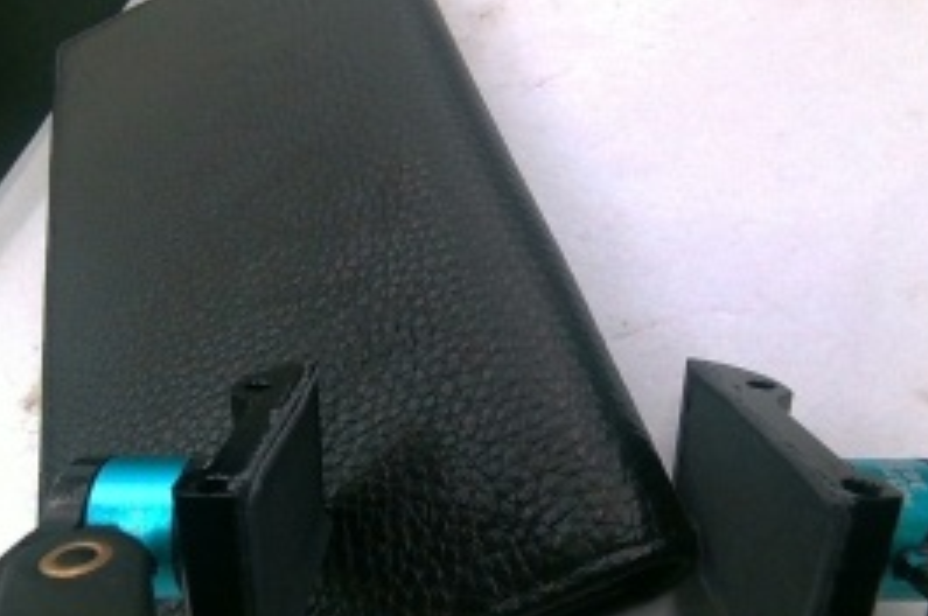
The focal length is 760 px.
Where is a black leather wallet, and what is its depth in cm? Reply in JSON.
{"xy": [295, 222], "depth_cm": 14.0}
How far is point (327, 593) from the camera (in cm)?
9.4
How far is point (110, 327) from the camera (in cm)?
14.5
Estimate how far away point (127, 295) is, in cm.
14.7
